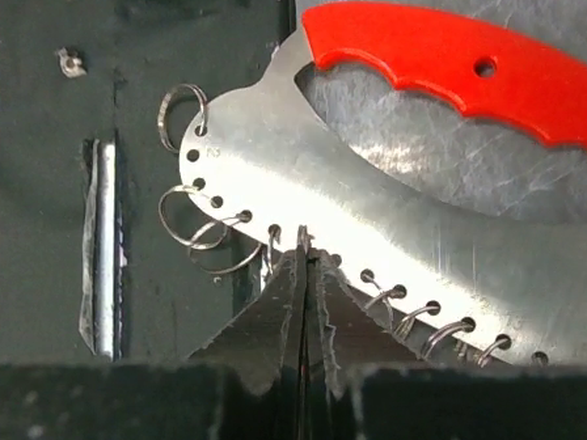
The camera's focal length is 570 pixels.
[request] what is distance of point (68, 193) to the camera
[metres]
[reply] 0.199 meters
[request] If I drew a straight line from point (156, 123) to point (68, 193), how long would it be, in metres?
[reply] 0.040 meters
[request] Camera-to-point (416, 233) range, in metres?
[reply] 0.163 meters
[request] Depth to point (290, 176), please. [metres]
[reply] 0.174 meters
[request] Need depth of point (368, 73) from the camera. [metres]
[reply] 0.178 meters
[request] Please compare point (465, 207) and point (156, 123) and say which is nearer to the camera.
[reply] Point (465, 207)
